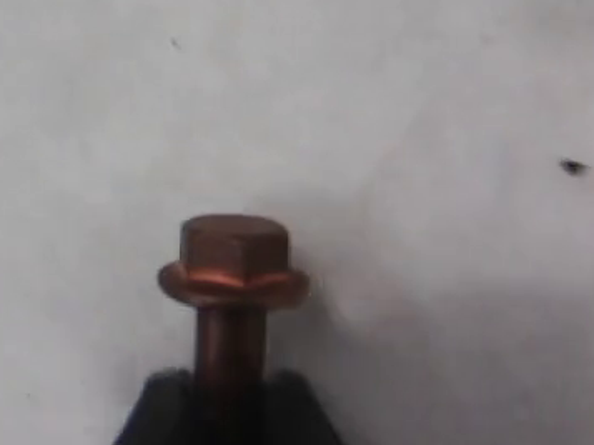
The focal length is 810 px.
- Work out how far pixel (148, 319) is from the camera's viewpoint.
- 4.9 inches
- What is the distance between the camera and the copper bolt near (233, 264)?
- 3.9 inches
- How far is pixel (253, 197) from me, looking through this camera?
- 4.7 inches
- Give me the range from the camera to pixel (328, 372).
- 4.8 inches
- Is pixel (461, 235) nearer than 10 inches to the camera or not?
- yes
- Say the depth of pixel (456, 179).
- 4.6 inches
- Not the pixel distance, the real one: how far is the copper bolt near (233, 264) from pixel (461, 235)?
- 1.4 inches
